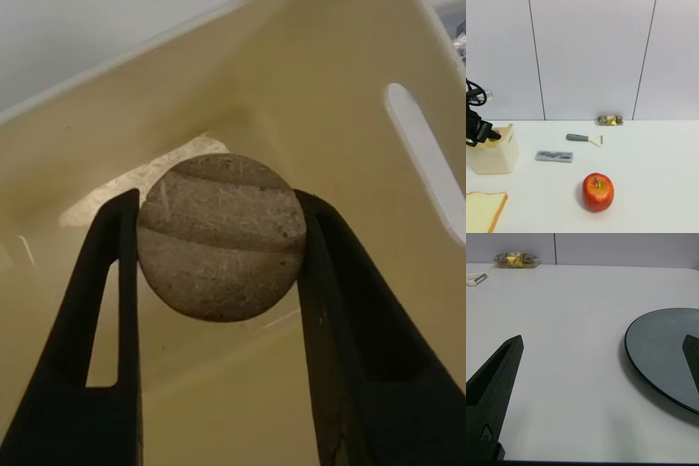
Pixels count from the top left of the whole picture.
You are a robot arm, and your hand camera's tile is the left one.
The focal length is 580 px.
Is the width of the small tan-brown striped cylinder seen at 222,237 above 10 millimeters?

yes

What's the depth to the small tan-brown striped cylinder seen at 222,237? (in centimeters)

11.1 centimeters

